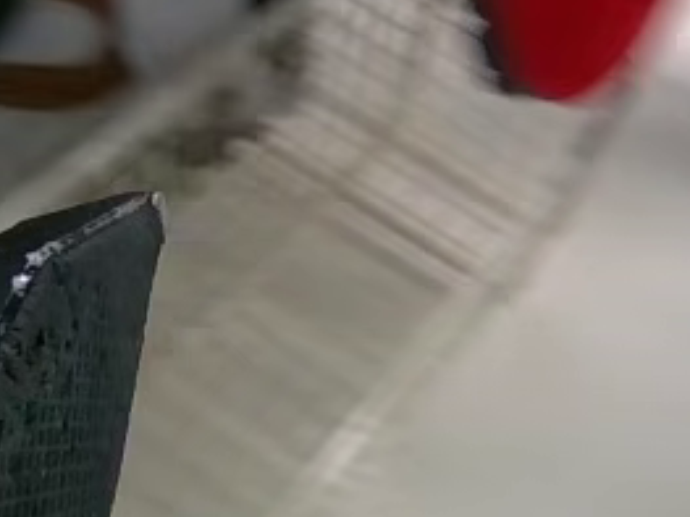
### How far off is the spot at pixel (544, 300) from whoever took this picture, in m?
0.368m

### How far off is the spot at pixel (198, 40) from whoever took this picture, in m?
0.230m

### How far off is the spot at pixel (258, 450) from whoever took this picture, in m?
0.319m

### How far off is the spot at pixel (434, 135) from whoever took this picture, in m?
0.406m

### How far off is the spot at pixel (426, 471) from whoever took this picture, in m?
0.322m

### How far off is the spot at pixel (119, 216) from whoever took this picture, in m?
0.092m

